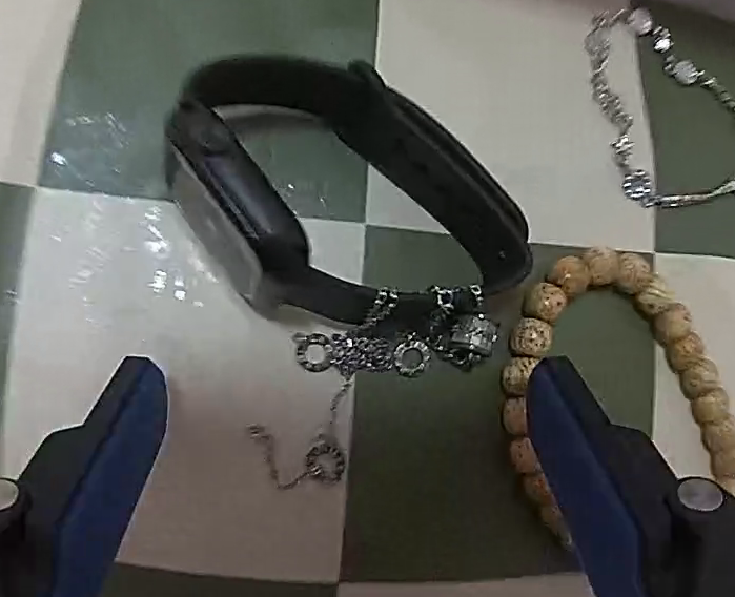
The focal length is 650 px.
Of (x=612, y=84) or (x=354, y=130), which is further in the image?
(x=612, y=84)

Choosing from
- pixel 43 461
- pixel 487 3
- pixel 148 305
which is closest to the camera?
pixel 43 461

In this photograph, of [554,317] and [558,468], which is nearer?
[558,468]

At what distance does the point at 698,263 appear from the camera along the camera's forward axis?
0.160 metres

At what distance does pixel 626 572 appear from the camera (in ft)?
0.253

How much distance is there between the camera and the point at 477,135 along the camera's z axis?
153 millimetres

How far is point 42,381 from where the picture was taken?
12.8 centimetres

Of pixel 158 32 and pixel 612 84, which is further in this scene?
pixel 612 84

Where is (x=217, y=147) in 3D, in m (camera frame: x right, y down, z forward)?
(-0.026, -0.026, 0.107)

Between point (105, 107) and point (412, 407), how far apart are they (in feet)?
0.323

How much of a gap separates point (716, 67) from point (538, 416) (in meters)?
0.131

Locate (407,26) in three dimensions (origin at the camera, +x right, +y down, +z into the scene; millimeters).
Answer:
(11, -68, 153)

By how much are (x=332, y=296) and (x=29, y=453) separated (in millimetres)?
76

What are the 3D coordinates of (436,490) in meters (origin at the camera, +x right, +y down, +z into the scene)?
(0.016, 0.043, 0.141)

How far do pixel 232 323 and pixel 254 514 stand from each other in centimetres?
4.2

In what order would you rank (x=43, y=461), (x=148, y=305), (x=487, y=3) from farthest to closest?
(x=487, y=3)
(x=148, y=305)
(x=43, y=461)

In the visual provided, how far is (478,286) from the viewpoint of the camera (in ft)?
0.474

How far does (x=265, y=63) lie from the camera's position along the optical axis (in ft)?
0.401

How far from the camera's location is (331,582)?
0.134 meters

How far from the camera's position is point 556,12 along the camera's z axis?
0.162m

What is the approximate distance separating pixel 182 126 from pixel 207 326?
0.046 m

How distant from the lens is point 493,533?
0.464ft

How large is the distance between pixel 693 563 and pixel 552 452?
4.1cm
